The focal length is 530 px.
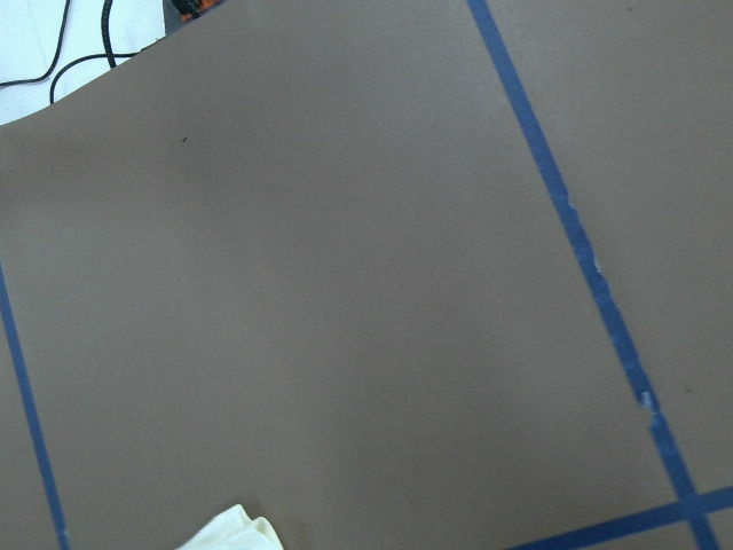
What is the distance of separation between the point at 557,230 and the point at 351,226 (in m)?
0.125

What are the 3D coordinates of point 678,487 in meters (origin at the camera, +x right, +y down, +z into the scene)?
(0.165, 0.114, 0.280)

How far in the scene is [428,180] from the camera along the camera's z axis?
1.080 feet

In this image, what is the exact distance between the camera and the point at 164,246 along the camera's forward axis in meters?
0.376

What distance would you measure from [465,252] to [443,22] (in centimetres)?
14.7

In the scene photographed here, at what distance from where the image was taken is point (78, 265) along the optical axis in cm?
39.4

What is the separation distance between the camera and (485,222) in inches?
12.53

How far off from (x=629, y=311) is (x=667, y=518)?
111 millimetres

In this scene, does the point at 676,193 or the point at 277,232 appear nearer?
the point at 676,193

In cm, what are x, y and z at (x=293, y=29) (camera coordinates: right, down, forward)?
(-5.1, -16.7, 36.2)

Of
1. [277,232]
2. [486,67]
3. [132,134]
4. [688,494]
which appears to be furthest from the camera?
[132,134]

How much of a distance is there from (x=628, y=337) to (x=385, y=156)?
0.585ft

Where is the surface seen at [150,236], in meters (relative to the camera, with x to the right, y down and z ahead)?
(-0.156, -0.026, 0.379)

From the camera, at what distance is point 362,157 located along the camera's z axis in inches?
13.47

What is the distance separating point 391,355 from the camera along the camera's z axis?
1.072 ft

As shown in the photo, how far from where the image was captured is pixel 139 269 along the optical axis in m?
0.380

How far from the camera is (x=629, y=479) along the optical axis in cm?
28.6

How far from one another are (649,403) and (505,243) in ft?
0.383

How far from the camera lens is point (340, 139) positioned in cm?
34.7

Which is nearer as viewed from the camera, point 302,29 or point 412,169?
point 412,169

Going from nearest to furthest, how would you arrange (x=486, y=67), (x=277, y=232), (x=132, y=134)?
(x=486, y=67) → (x=277, y=232) → (x=132, y=134)

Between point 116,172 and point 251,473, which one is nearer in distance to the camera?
point 251,473

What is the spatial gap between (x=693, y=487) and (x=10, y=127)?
1.738 ft
